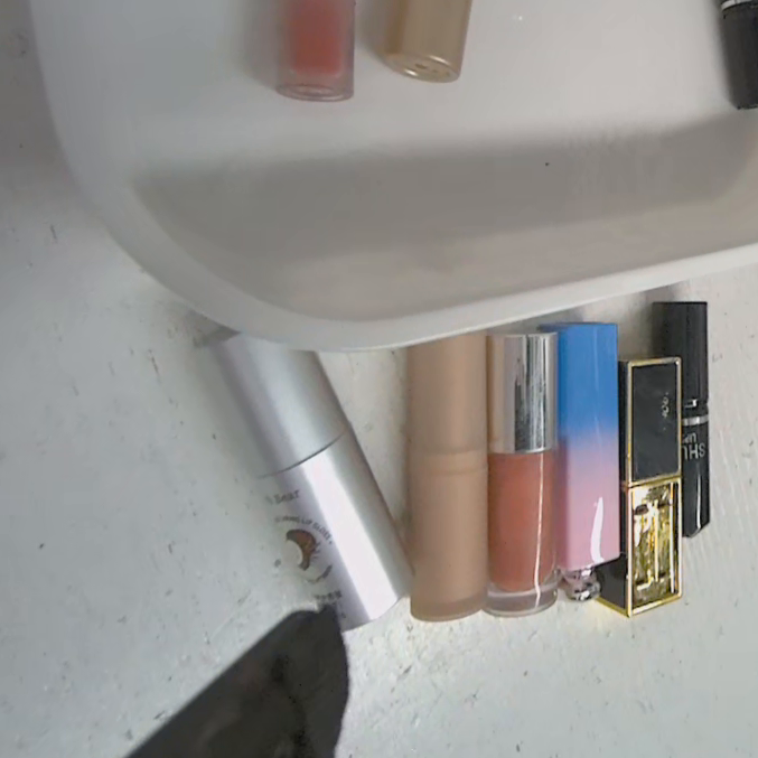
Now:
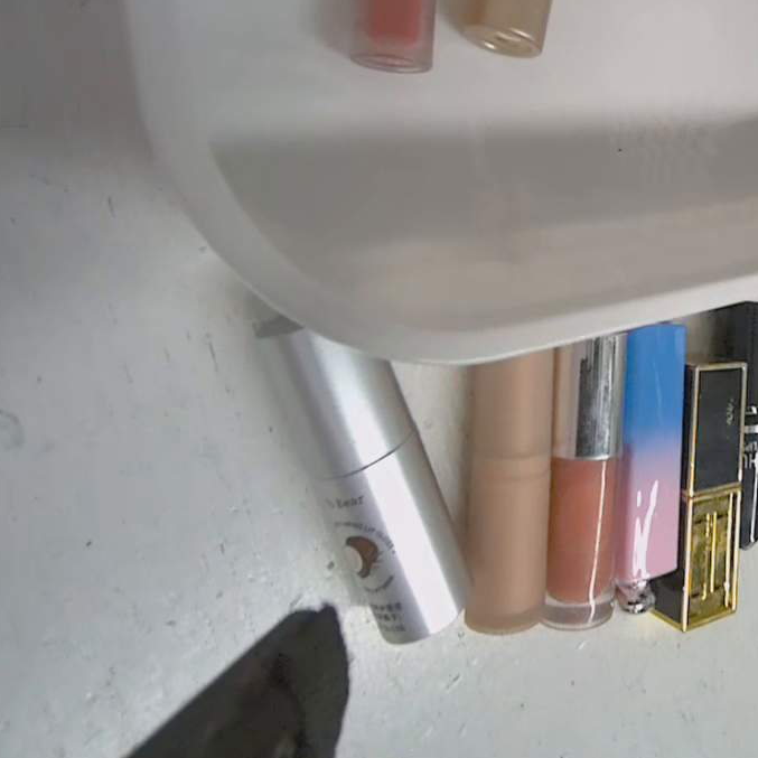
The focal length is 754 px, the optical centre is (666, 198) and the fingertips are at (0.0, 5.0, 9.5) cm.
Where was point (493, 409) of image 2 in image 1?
[428, 408]
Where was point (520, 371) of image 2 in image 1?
[453, 372]
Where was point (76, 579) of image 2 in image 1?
[30, 579]
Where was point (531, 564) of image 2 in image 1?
[472, 554]
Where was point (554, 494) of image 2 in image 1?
[492, 487]
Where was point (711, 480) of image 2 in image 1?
[650, 471]
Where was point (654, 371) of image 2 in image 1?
[587, 368]
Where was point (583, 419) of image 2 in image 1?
[518, 415]
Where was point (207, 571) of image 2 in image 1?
[156, 570]
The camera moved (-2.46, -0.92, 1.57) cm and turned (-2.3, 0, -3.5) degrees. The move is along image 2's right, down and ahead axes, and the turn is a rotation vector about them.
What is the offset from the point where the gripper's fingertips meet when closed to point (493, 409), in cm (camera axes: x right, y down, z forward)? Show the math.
In image 1: (428, 408)
Lens distortion: small
Corrected for the turn = (428, 408) rotated by (2.3, 0, 3.5) degrees = (419, 361)
Shift in x = 419 − 493 = -74 px
Pixels from centre = 419 − 666 = -247 px
Depth = (focal length × move right − pixels from centre × move ahead) / shift = (754 × (-2.46) − (-247) × 1.57) / (-74) = (-1854.84 − (-387.79)) / (-74) = -1467.05 / (-74) = 19.8 cm
Right of the camera ≈ -4.6 cm
Down from the camera ≈ 5.2 cm
Offset = (right, down, depth) − fingertips = (-4.6, 5.2, 19.8) − (0.0, 5.0, 9.5) = (-4.6, 0.2, 10.3) cm
Between the fingers? no
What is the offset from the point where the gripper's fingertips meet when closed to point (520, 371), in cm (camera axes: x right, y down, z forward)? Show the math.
In image 1: (453, 372)
Lens distortion: small
Corrected for the turn = (453, 372) rotated by (2.3, 0, 3.5) degrees = (445, 327)
Shift in x = 445 − 520 = -75 px
Pixels from centre = 445 − 666 = -221 px
Depth = (focal length × move right − pixels from centre × move ahead) / shift = (754 × (-2.46) − (-221) × 1.57) / (-75) = (-1854.84 − (-346.97)) / (-75) = -1507.87 / (-75) = 20.1 cm
Right of the camera ≈ -3.9 cm
Down from the camera ≈ 4.3 cm
Offset = (right, down, depth) − fingertips = (-3.9, 4.3, 20.1) − (0.0, 5.0, 9.5) = (-3.9, -0.7, 10.6) cm
Between the fingers? no
